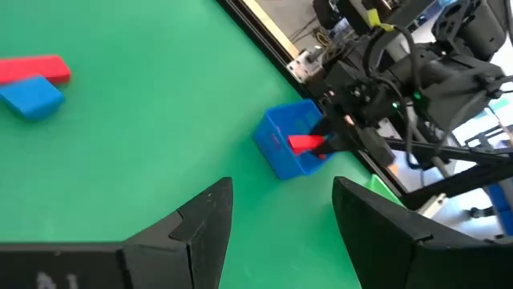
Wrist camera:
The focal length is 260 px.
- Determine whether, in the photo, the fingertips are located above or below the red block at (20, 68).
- below
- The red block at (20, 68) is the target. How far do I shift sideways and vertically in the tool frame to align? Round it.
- 23 cm to the left / 4 cm up
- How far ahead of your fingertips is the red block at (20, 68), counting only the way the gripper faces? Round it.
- 15 cm
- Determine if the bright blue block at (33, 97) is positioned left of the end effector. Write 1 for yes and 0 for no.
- 1
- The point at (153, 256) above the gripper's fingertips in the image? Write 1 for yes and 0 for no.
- 0
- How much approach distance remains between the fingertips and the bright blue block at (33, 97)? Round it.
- 13 cm
